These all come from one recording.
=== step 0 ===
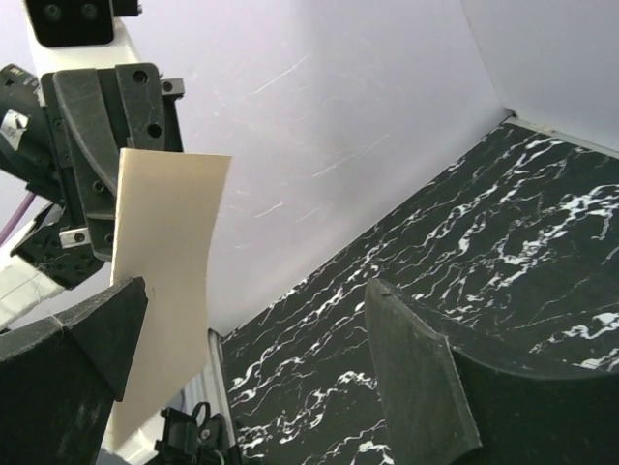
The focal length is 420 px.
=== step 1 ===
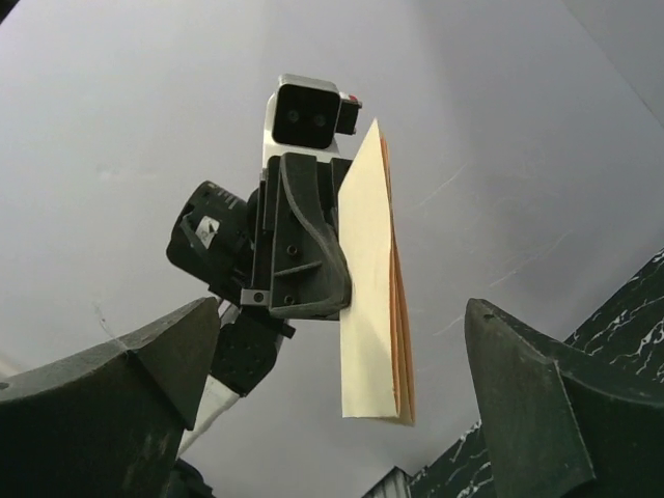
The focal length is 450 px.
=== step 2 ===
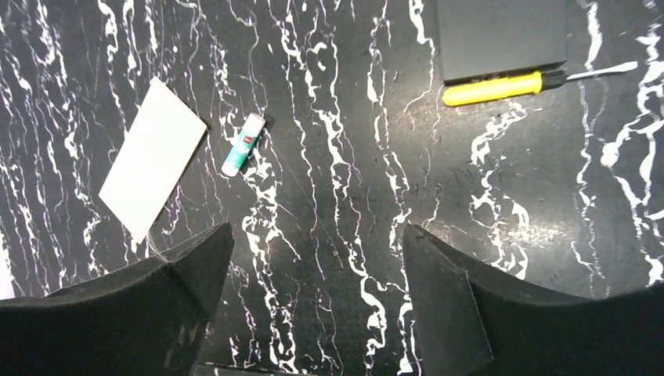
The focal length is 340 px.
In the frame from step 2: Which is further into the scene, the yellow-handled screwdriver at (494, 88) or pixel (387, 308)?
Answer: pixel (387, 308)
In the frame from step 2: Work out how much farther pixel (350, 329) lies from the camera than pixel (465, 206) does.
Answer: Pixel (350, 329) is farther by 6.6 cm.
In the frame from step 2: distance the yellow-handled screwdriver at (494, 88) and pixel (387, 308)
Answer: Roughly 25.7 cm.
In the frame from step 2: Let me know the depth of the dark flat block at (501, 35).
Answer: The dark flat block at (501, 35) sits about 29.3 cm away.
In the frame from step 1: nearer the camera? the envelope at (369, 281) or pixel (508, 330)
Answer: It looks like pixel (508, 330) is nearer.
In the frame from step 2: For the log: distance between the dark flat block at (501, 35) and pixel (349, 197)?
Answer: My estimate is 21.3 cm.
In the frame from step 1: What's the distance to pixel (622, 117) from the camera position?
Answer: 68.3 cm from the camera.
